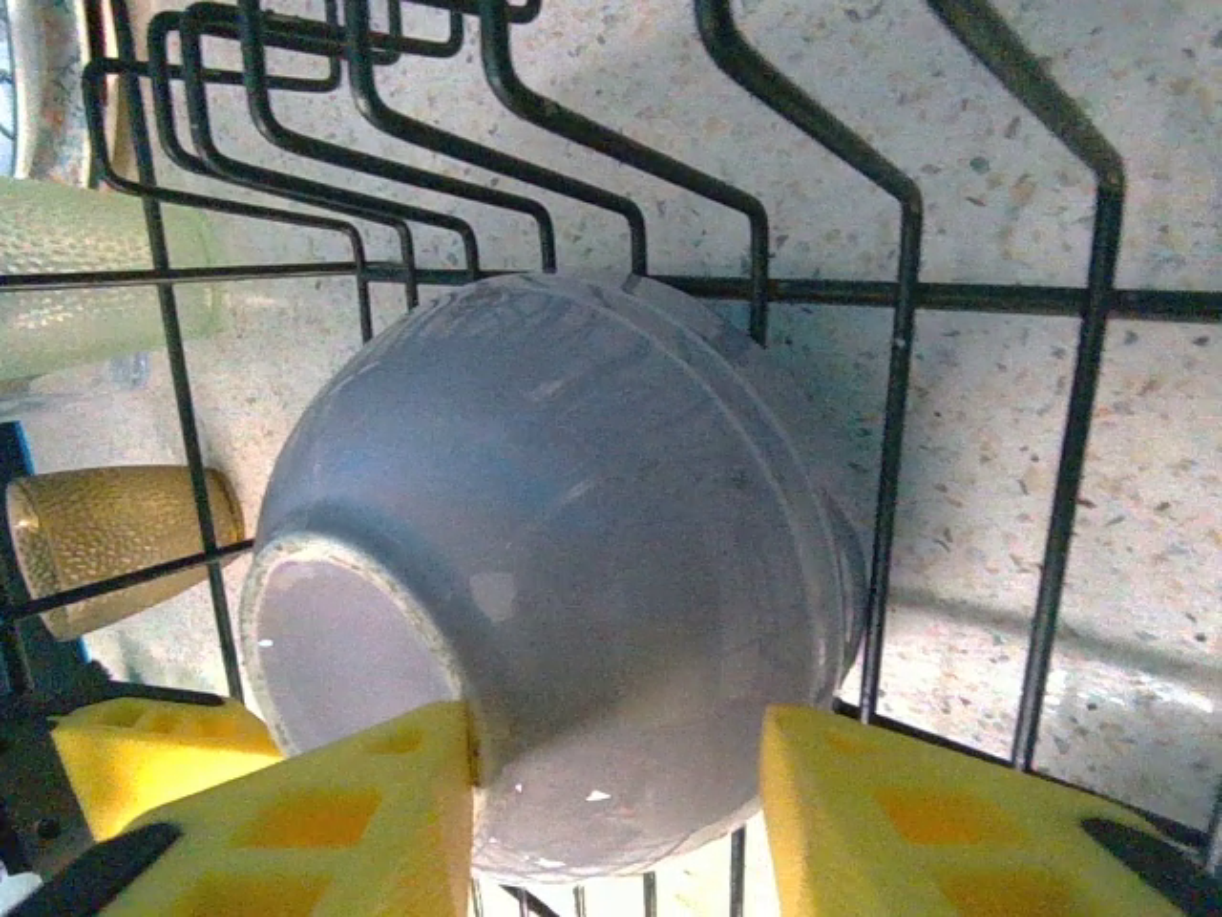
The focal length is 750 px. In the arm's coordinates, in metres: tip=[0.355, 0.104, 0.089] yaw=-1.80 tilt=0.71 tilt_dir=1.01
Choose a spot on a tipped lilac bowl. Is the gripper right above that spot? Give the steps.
Tipped lilac bowl: at (575, 537)
Spot straight below the gripper: (665, 713)
Offset right in the picture ≈ -0.011 m
Offset up in the picture ≈ 0.024 m
Picture right, in the arm's axes = (cos(yaw), sin(yaw)) = (cos(-1.80), sin(-1.80)) = (-0.227, -0.974)
Picture up, in the arm's axes = (-sin(yaw), cos(yaw)) = (0.974, -0.227)
Move = offset right × picture right + offset up × picture up = -0.011 × (-0.227, -0.974) + 0.024 × (0.974, -0.227) = (0.026, 0.005) m
New position = tip + move = (0.355, 0.104) + (0.026, 0.005) = (0.381, 0.109) m
Length of the move = √(0.026² + 0.005²) = 0.026 m
Lined up (within 0.02 m)? 0.026 ≥ 0.02, so no
